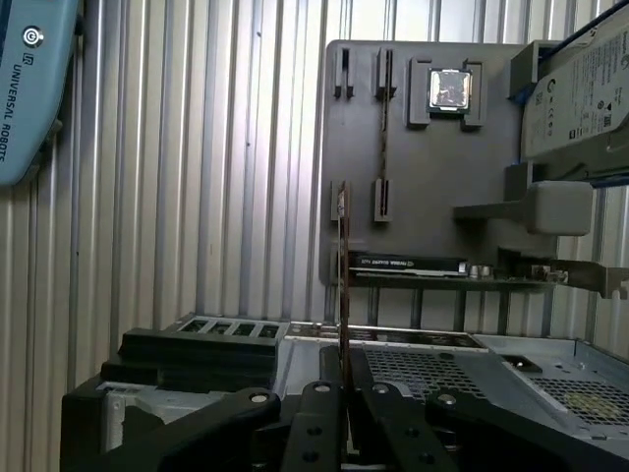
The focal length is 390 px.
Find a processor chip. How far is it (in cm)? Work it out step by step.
Position in the image: (450, 84)
Opposite edges: (448, 113), (450, 68)
Size in pixels = √((450 − 448)² + (113 − 68)²) = 45 px
Actual size ≈ 3.6 cm
Depth = focal length × actual size ÷ size in pixels = 390 × 3.6 ÷ 45 = 31.2 cm
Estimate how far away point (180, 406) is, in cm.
18.3
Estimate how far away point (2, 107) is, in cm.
31.1
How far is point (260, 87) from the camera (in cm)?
34.5
